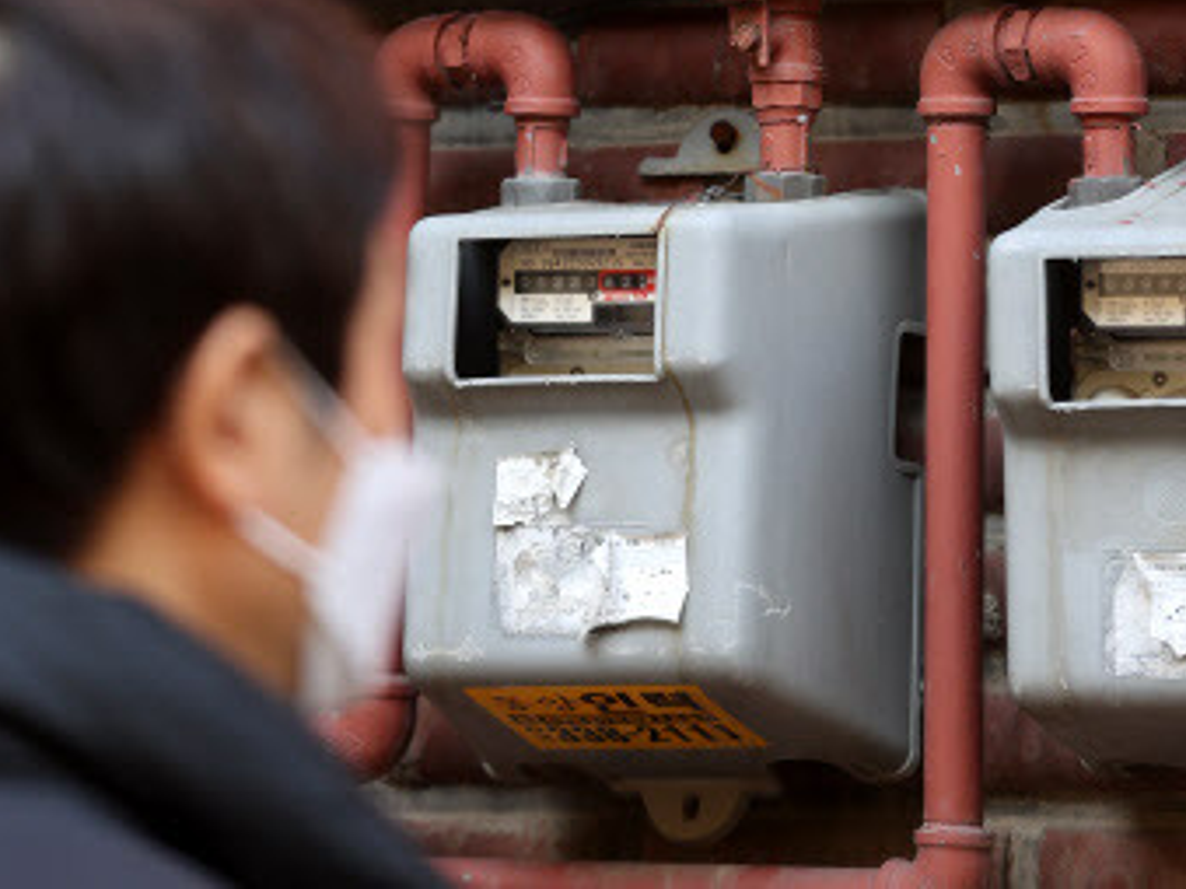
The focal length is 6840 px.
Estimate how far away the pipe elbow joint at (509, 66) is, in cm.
545.0
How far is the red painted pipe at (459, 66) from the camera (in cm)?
548.9
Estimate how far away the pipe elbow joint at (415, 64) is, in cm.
552.9
